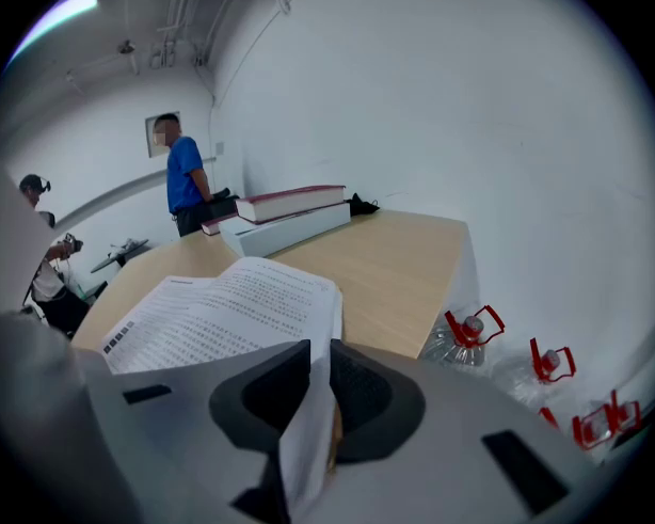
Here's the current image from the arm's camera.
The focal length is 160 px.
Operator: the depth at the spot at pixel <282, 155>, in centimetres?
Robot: Approx. 87.6 cm.
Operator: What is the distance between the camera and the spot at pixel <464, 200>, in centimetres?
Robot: Approx. 38.9 cm.
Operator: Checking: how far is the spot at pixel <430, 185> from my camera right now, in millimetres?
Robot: Approx. 443 mm.
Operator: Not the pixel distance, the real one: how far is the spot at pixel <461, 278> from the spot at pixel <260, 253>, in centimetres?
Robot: Approx. 59.8 cm.
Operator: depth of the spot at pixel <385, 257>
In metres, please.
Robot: Approx. 0.263 m.
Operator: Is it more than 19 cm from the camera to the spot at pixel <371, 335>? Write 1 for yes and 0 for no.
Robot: 0
